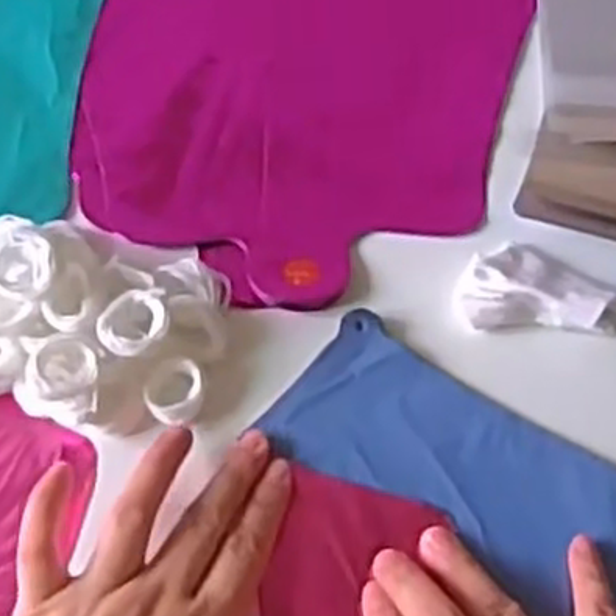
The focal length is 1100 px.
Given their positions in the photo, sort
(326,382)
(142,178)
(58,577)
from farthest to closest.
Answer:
(142,178), (326,382), (58,577)

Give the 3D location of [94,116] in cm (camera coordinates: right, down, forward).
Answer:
(-9.9, -8.9, 50.9)

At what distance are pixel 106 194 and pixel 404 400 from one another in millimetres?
162

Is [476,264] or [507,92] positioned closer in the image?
[476,264]

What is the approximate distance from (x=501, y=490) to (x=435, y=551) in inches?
1.54

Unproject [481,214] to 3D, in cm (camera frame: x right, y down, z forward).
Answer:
(7.6, -4.1, 48.3)

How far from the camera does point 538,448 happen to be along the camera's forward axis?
43.6 cm

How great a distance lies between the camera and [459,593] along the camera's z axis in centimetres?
39.4

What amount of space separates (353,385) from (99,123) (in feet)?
0.573

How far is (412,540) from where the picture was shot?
41.7 cm

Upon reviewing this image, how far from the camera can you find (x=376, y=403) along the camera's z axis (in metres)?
0.443

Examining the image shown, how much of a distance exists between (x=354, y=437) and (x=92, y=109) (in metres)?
0.200

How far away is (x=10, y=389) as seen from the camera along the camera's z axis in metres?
0.439

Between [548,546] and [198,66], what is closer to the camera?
[548,546]

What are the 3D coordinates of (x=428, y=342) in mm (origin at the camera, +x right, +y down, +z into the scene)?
(50, 14, 458)

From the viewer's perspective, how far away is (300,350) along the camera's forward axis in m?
0.455

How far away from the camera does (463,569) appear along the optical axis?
1.322 ft

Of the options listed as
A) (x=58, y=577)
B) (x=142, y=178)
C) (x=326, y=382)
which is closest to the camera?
(x=58, y=577)

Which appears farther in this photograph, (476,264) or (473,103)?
(473,103)

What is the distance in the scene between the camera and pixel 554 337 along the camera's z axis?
17.99 inches

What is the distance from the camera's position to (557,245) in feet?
1.543

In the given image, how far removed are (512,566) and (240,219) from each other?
0.605ft

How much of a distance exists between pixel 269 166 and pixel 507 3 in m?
0.149
